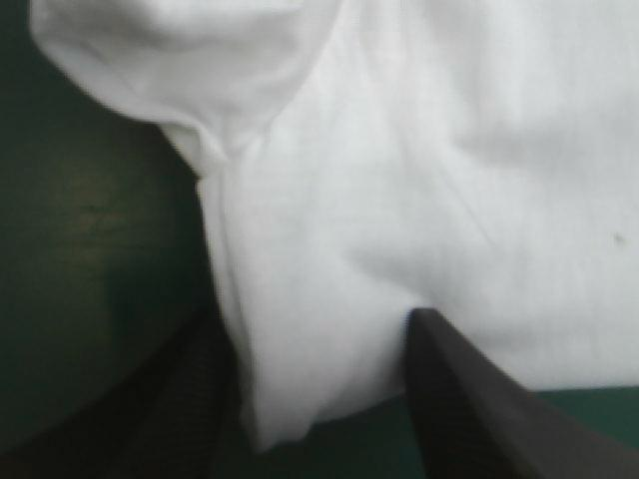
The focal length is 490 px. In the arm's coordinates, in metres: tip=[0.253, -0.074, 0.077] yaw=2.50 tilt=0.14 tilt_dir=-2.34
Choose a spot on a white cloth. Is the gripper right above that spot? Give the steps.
White cloth: at (397, 155)
Spot straight below the gripper: (322, 344)
Gap right in the picture ≈ 0.018 m
Gap up in the picture ≈ 0.046 m
Picture right, in the arm's axes = (cos(yaw), sin(yaw)) = (cos(2.50), sin(2.50)) = (-0.801, 0.598)
Picture up, in the arm's axes = (-sin(yaw), cos(yaw)) = (-0.598, -0.801)
Move = gap right × picture right + gap up × picture up = 0.018 × (-0.801, 0.598) + 0.046 × (-0.598, -0.801) = (-0.042, -0.026) m
New position = tip + move = (0.253, -0.074) + (-0.042, -0.026) = (0.211, -0.100) m
Length of the move = √((-0.042)² + (-0.026)²) = 0.049 m
Lined up (within 0.02 m)? 0.049 ≥ 0.02, so no
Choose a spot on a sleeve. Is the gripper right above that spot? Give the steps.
Sleeve: at (207, 69)
Spot straight below the gripper: (322, 344)
Gap right in the picture ≈ -0.019 m
Gap up in the picture ≈ 0.064 m
Picture right, in the arm's axes = (cos(yaw), sin(yaw)) = (cos(2.50), sin(2.50)) = (-0.801, 0.598)
Picture up, in the arm's axes = (-sin(yaw), cos(yaw)) = (-0.598, -0.801)
Move = gap right × picture right + gap up × picture up = -0.019 × (-0.801, 0.598) + 0.064 × (-0.598, -0.801) = (-0.023, -0.063) m
New position = tip + move = (0.253, -0.074) + (-0.023, -0.063) = (0.230, -0.137) m
Length of the move = √((-0.023)² + (-0.063)²) = 0.067 m
Lined up (within 0.02 m)? 0.067 ≥ 0.02, so no
